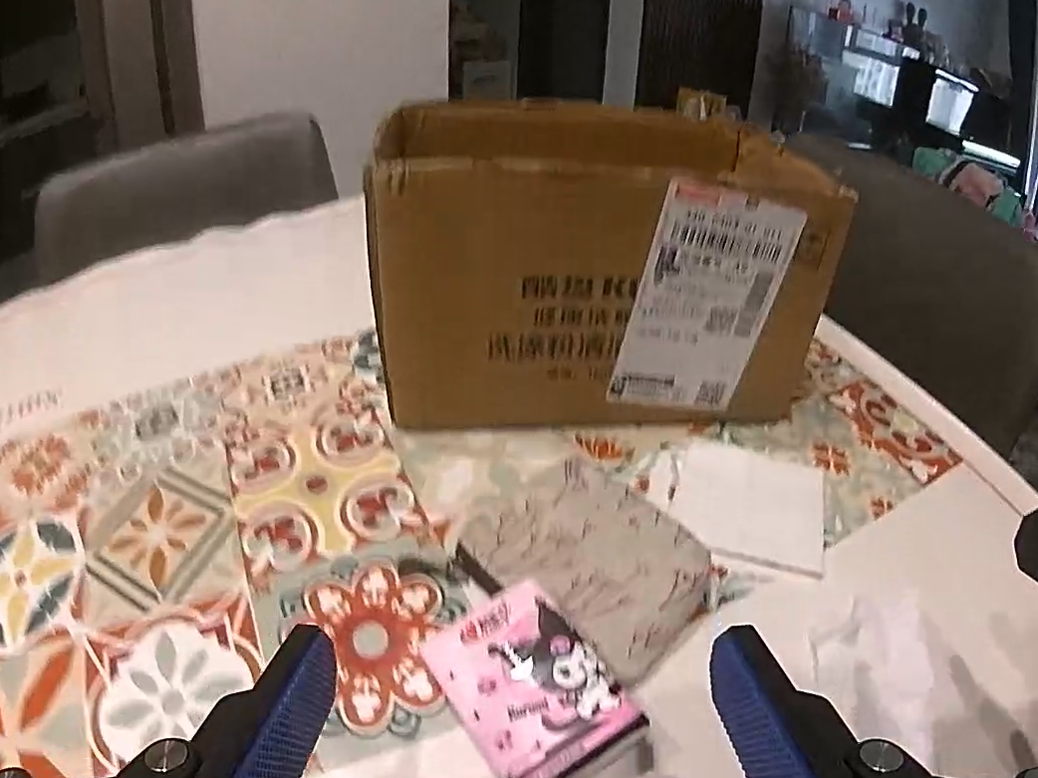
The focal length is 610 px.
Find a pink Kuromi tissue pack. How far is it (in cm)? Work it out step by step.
Pixel: (527, 684)
Opposite edges: (474, 741), (602, 661)
Size in pixels = sqrt((602 - 474)^2 + (741 - 661)^2) = 151 px
True size: about 5.0 cm
Depth = focal length * true size / size in pixels = 610 * 5.0 / 151 = 20.2 cm
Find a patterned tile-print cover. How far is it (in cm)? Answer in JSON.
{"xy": [57, 604], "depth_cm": 23.2}
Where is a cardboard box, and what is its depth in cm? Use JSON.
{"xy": [505, 212], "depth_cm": 24.0}
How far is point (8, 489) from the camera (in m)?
0.283
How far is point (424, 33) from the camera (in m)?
1.136
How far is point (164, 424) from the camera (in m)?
0.330
